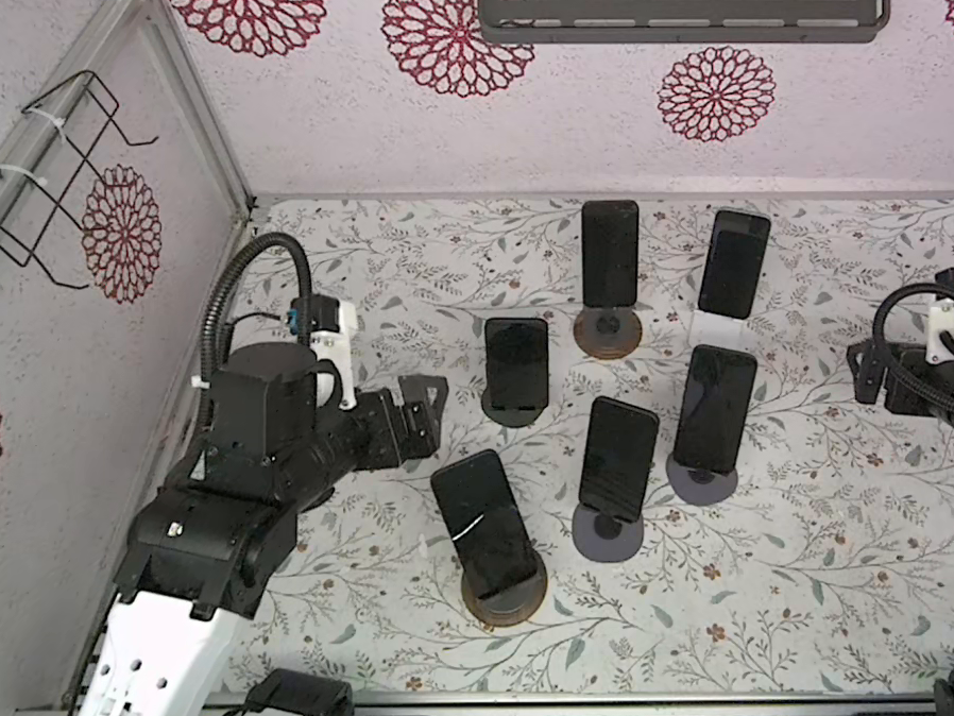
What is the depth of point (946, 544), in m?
0.892
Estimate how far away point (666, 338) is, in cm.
107.4
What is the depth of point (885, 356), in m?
0.776
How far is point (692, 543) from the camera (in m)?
0.893
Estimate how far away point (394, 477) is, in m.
0.948
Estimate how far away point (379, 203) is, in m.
1.236
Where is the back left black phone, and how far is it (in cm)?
(610, 242), 99.4 cm
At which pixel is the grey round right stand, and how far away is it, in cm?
(696, 484), 93.7 cm
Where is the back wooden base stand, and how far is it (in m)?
(603, 333), 1.074 m
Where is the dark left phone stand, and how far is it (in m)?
(510, 407), 0.962 m
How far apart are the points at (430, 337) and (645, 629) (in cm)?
46.5
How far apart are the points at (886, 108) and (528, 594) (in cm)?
84.0
